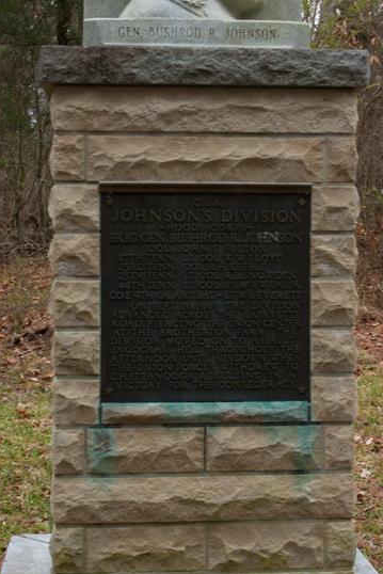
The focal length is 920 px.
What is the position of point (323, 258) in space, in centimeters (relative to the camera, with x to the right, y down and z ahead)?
(55, -12, 387)

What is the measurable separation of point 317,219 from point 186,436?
1055mm

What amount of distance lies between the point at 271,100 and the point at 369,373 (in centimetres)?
615

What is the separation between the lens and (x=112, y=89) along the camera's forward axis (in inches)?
147

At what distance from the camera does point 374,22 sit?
13.5 metres

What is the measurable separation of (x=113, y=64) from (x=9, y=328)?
326 inches

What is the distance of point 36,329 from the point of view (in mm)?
11301

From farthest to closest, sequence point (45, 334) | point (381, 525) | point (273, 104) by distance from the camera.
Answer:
point (45, 334) → point (381, 525) → point (273, 104)

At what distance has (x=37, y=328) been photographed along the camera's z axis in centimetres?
1133

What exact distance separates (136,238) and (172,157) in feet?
1.21

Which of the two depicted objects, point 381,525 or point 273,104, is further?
point 381,525

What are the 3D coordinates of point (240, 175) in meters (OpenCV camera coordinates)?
(0.20, -0.46, 3.81)

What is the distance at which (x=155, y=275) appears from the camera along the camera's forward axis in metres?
3.87

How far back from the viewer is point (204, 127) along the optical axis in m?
3.76

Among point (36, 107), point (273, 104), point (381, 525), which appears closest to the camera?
point (273, 104)

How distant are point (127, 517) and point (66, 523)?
9.8 inches

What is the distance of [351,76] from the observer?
12.2 ft

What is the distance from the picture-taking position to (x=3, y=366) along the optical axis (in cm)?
991

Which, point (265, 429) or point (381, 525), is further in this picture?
point (381, 525)

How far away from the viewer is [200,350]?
391cm

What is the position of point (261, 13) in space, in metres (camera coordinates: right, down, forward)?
(0.32, -1.25, 4.17)

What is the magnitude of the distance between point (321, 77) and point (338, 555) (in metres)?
1.98

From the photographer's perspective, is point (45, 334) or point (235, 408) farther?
point (45, 334)
